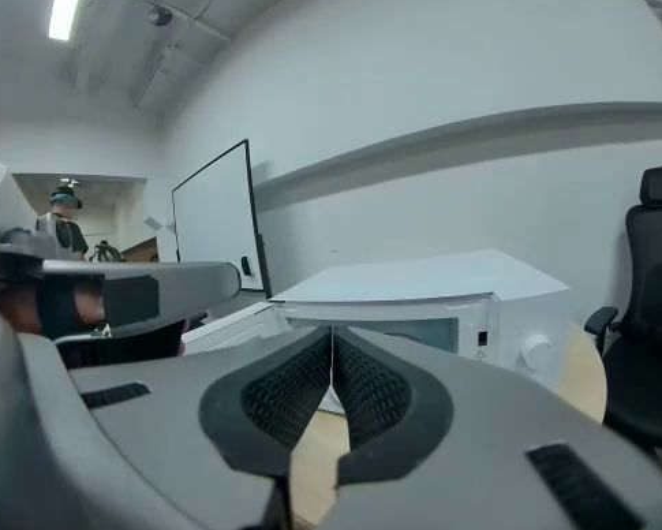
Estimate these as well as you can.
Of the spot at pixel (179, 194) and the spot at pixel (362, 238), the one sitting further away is the spot at pixel (179, 194).
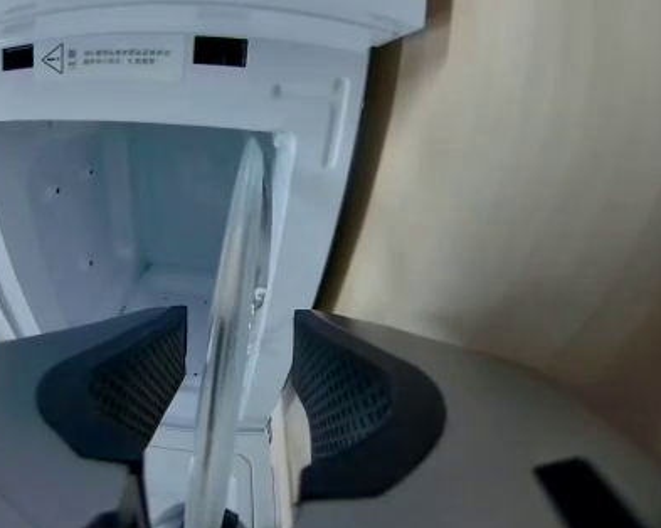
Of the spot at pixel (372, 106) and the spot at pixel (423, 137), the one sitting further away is the spot at pixel (372, 106).
